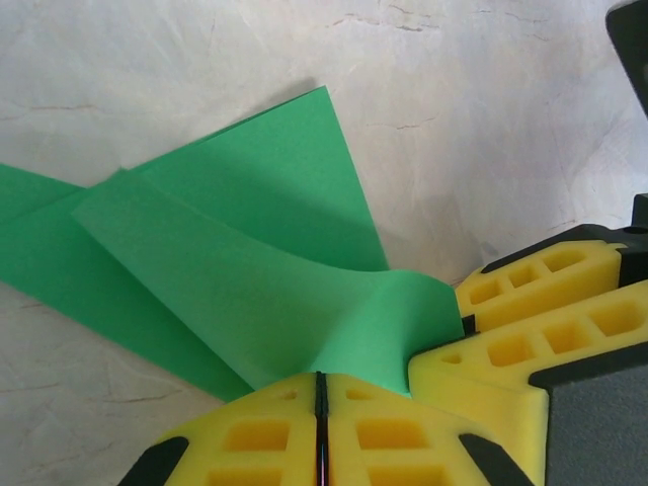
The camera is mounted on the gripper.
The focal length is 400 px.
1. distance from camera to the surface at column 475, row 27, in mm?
129 millimeters
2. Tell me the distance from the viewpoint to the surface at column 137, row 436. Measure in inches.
3 inches
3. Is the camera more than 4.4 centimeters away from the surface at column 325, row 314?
yes
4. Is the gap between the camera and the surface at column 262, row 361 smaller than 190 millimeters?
yes
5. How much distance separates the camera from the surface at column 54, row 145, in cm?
7 centimeters
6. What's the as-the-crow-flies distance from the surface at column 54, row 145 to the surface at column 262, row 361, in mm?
59 millimeters
